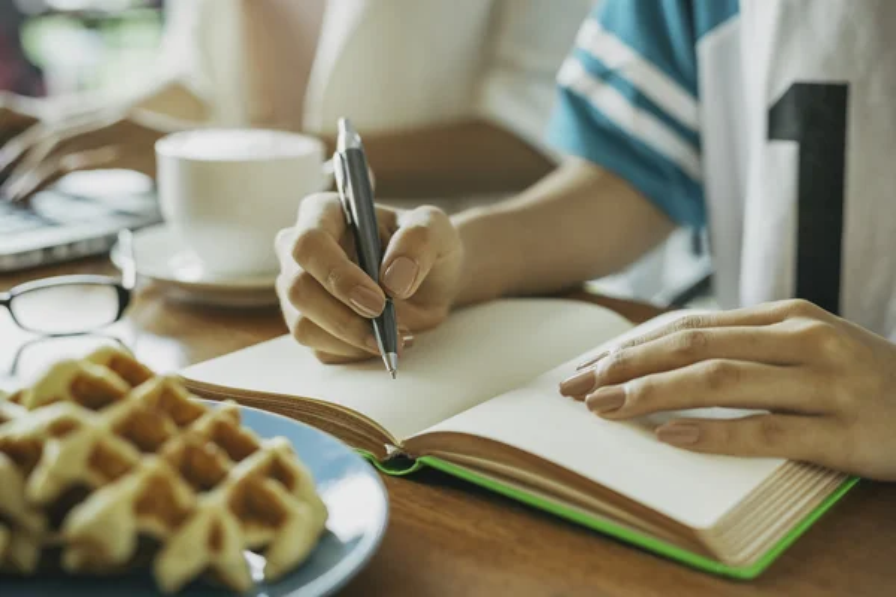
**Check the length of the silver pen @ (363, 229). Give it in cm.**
roughly 12.7 cm

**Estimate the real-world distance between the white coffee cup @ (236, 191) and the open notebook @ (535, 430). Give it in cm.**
roughly 30.1 cm

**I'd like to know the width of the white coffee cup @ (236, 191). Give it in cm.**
roughly 8.6 cm

